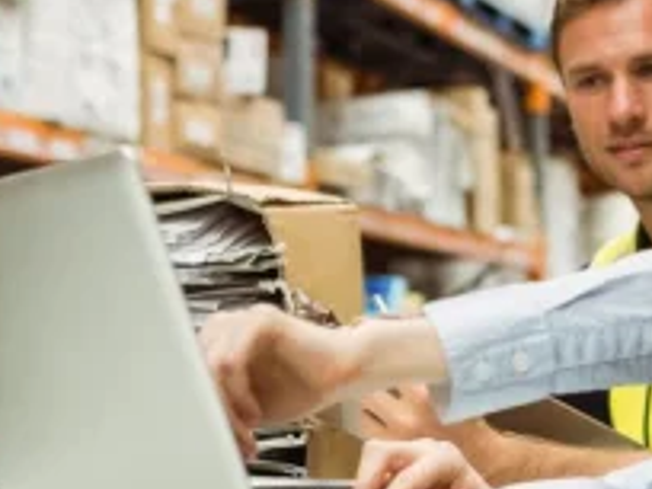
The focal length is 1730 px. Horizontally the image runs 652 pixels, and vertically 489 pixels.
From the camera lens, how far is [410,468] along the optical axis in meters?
1.28

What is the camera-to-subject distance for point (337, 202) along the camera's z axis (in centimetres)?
241

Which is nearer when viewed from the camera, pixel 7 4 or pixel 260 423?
pixel 260 423

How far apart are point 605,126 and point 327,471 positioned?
714 millimetres

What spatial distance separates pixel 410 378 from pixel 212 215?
2.84ft

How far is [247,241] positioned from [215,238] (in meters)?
0.04

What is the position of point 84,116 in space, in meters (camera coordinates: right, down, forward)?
(-0.46, -0.24, 3.39)

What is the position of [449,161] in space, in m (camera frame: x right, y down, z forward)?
(0.37, -0.25, 5.22)

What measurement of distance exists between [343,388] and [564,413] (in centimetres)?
90

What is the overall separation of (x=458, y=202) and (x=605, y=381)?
13.6 ft

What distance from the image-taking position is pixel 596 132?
2.59 meters

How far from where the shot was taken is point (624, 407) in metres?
2.32

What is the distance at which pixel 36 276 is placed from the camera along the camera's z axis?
1.10 meters

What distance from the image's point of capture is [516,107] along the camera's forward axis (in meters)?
6.46

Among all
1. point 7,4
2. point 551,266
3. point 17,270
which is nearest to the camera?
point 17,270

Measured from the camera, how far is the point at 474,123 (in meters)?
5.45

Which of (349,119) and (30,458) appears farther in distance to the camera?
(349,119)

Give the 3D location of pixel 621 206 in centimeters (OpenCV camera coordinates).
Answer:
(122, -16, 711)

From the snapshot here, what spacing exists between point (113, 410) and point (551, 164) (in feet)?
18.8

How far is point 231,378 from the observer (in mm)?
1116

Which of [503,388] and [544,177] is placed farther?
[544,177]

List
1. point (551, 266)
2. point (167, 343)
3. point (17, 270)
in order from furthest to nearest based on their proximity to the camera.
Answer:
1. point (551, 266)
2. point (17, 270)
3. point (167, 343)

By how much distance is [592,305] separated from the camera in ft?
3.92
